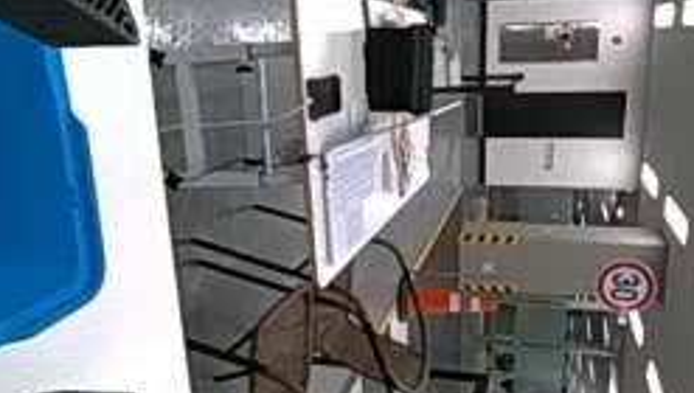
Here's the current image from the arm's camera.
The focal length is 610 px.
Between the bin at (x=32, y=186) and the point at (x=532, y=113), the distance is 857.1 cm.
Out of the bin at (x=32, y=186) and the point at (x=113, y=240), closest to the camera is the bin at (x=32, y=186).
With the point at (x=85, y=136) set to zero depth, the point at (x=642, y=63) sits at 742.8 cm.
The front-to-back separation from the point at (x=195, y=164) back to the point at (x=532, y=113) is 707.2 cm.
The point at (x=60, y=172) has a depth from the camera of 40.0 cm.
Measured from the camera, the point at (x=608, y=237) is 766.2 cm away.
